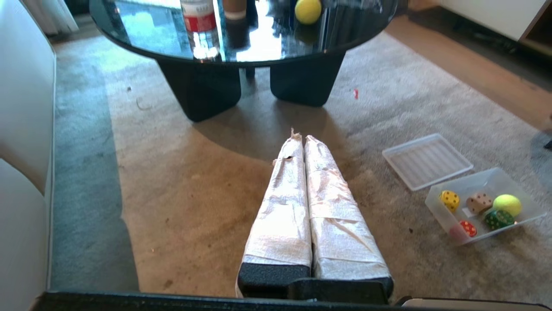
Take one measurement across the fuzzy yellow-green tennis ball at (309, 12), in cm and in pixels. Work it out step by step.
Real span ≈ 6.7 cm
Opposite edges: (295, 12), (321, 12)
Span in pixels = 321 - 295 = 26 px
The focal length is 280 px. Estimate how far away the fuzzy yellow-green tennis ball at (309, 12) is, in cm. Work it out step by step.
Depth = focal length * real span / span in pixels = 280 * 6.7 / 26 = 72.2 cm
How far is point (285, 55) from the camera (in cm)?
63.5
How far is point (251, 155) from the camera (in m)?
1.021
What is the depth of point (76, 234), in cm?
82.4
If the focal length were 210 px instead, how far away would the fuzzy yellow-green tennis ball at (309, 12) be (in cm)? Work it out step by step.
Depth = focal length * real span / span in pixels = 210 * 6.7 / 26 = 54.1 cm
